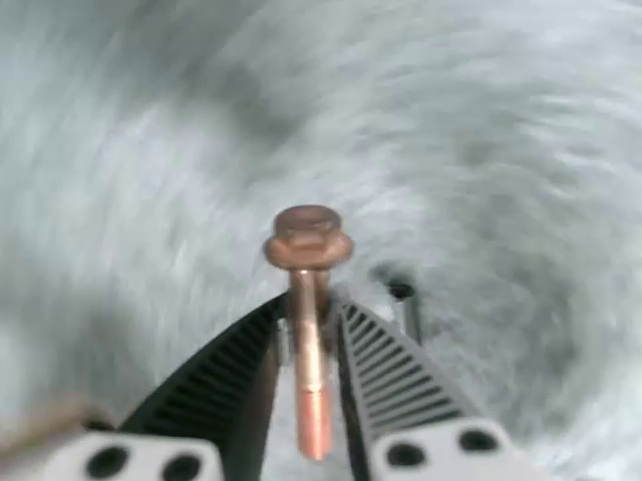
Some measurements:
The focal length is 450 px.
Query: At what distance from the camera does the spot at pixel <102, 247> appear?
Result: 0.19 m
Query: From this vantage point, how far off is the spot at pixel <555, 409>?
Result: 0.23 m
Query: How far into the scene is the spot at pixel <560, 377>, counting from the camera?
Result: 0.22 m
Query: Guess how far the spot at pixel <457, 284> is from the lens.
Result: 0.21 m
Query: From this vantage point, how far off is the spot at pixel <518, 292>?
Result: 0.21 m
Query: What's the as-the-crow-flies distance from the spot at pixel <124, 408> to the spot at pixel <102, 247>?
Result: 0.08 m
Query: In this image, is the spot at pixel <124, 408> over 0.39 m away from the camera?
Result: no
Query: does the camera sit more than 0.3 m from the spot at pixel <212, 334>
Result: no
